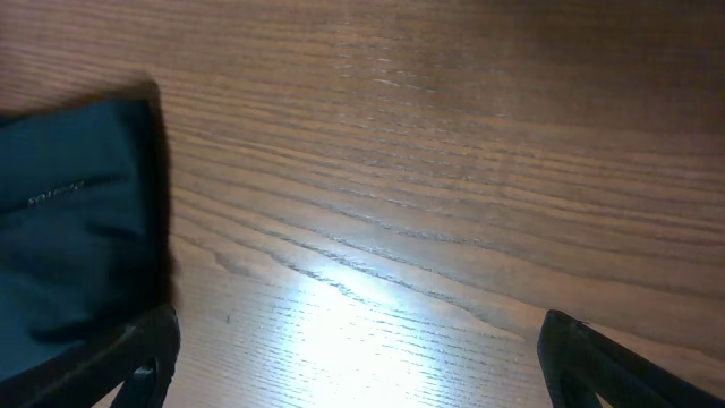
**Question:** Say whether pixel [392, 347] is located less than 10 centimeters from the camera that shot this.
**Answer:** Nope.

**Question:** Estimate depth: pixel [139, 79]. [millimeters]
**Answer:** 257 millimeters.

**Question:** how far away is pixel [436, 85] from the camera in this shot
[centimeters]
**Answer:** 21 centimeters.

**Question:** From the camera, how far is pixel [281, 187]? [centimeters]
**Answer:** 24 centimeters.

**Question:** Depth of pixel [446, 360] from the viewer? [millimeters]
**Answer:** 234 millimeters.

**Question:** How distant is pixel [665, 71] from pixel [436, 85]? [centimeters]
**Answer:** 12 centimeters.

